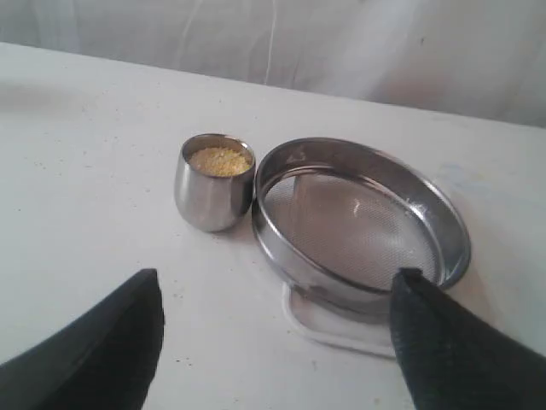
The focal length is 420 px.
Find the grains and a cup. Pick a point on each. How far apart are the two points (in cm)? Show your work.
Grains: at (219, 161), depth: about 40.4 cm
Cup: at (213, 197), depth: about 37.2 cm
Difference in the image plane: about 3.4 cm
Depth difference = 40.4 - 37.2 = 3.2 cm
Distance = sqrt(difference in the image plane^2 + depth difference^2) = sqrt(3.4^2 + 3.2^2) = 4.7 cm
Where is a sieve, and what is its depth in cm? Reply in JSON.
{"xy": [328, 276], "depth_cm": 32.6}
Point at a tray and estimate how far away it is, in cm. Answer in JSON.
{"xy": [328, 329], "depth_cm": 34.8}
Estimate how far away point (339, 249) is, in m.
0.41
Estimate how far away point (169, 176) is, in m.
0.46
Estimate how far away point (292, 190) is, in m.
0.46
